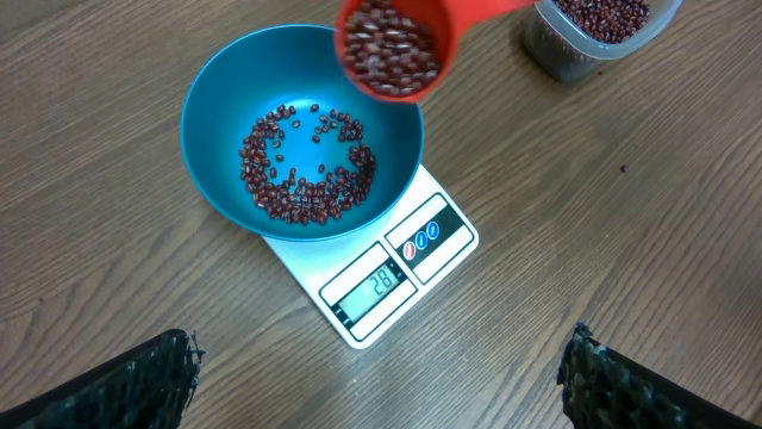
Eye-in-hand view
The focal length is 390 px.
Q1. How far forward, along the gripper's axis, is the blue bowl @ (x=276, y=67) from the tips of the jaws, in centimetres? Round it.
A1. Roughly 26 centimetres.

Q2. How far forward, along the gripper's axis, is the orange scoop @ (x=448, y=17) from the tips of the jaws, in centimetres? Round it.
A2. Roughly 13 centimetres.

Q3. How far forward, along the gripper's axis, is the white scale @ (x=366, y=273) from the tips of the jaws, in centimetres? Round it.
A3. Roughly 20 centimetres.

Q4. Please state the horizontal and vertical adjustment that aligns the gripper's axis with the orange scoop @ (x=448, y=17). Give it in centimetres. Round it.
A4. About 3 centimetres right and 8 centimetres up.

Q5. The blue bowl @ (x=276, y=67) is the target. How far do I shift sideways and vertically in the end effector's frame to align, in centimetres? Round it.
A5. Move the gripper 8 centimetres left and 4 centimetres up.

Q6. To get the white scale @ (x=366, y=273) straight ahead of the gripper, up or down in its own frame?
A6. Move the gripper down.

